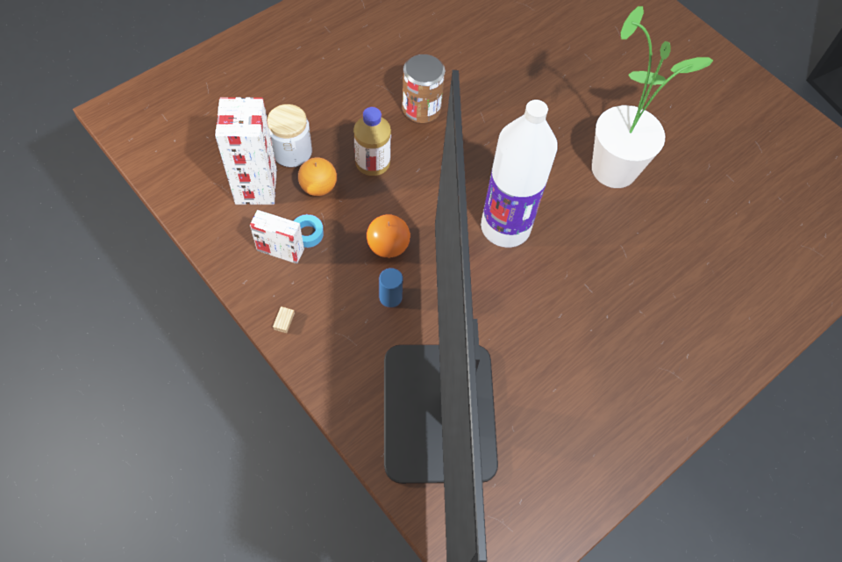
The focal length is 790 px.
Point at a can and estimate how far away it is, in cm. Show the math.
Position in the image: (423, 88)
Opposite edges: (423, 54), (423, 122)
Apparent span = 122 - 54 = 68 px
True span ≈ 12.2 cm
Depth = focal length * true span / apparent span = 790 * 12.2 / 68 = 141.7 cm
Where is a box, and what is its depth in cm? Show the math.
Position in the image: (277, 236)
Opposite edges: (250, 228), (302, 245)
Apparent span = sqrt((302 - 250)^2 + (245 - 228)^2) = 55 px
True span ≈ 8.7 cm
Depth = focal length * true span / apparent span = 790 * 8.7 / 55 = 125.0 cm
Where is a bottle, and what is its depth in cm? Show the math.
Position in the image: (372, 143)
Opposite edges: (354, 141), (389, 141)
Apparent span = 389 - 354 = 35 px
True span ≈ 6.0 cm
Depth = focal length * true span / apparent span = 790 * 6.0 / 35 = 135.4 cm
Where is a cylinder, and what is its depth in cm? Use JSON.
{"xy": [390, 287], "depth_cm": 124.3}
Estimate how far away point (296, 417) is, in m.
1.853
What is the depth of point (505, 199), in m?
1.247
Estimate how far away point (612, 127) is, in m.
1.364
